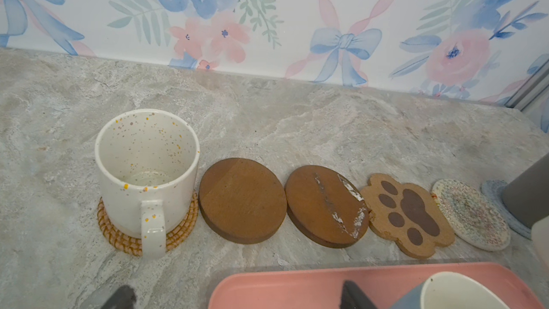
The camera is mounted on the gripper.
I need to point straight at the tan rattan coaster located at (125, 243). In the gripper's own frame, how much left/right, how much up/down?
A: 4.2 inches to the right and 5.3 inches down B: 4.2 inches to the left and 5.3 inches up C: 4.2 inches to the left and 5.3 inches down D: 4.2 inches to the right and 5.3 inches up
C
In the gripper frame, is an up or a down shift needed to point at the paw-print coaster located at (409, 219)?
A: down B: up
A
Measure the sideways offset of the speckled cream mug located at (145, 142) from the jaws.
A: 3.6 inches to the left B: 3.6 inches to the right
A
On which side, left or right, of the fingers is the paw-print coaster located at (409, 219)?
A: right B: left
A
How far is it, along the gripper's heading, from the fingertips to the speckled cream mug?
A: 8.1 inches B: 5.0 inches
A
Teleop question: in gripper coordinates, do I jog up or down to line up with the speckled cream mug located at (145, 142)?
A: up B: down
B
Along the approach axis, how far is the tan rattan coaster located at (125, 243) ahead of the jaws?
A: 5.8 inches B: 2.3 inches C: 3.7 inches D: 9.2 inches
A
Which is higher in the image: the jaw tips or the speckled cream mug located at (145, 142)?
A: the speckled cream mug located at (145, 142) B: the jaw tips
A
